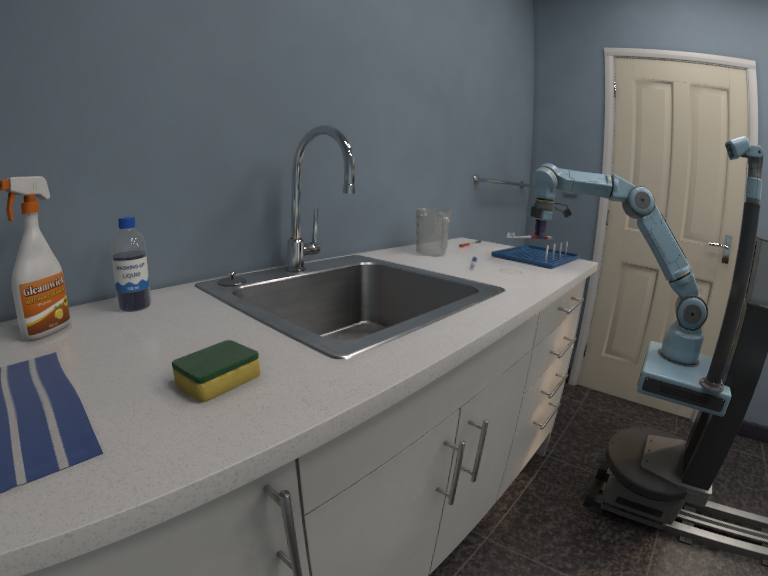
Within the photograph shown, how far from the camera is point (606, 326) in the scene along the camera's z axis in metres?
2.086

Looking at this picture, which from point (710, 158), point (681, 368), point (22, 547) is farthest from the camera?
point (710, 158)

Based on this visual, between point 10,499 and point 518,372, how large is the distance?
101.7cm

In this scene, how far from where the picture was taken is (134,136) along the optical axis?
0.679 m

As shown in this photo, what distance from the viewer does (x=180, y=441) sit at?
33.0 centimetres

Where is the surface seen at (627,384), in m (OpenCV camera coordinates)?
(1.460, 0.579, 2.034)

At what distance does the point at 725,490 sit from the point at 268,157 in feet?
7.441

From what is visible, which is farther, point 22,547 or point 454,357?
point 454,357

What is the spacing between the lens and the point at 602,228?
6.560 ft

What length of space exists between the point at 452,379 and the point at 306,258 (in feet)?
1.992

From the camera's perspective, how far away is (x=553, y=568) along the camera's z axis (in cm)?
101.5

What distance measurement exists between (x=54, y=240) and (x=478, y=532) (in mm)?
1512

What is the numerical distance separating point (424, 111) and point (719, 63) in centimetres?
169.7

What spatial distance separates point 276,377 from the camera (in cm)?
47.2

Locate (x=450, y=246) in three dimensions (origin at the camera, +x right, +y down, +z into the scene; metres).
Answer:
(0.251, -0.157, 1.487)

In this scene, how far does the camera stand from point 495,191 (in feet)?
6.309

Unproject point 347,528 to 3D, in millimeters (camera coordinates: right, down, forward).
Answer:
(-56, 372, 538)

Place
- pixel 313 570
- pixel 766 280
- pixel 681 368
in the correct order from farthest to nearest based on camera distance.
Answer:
1. pixel 681 368
2. pixel 766 280
3. pixel 313 570

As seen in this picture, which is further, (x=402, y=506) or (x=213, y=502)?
(x=402, y=506)

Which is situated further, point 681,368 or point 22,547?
point 681,368

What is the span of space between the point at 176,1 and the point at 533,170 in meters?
2.091

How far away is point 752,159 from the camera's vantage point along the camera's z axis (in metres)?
0.711

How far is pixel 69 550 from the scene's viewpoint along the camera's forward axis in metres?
0.192
